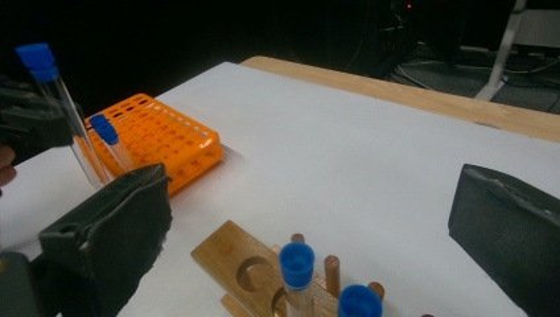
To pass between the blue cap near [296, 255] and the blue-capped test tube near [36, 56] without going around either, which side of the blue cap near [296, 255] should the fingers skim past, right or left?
Left.

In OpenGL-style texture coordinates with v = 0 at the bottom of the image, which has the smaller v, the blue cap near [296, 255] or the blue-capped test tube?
The blue cap.

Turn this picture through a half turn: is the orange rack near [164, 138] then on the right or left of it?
Right.

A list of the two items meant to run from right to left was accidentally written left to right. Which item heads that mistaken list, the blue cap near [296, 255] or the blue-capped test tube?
The blue-capped test tube.

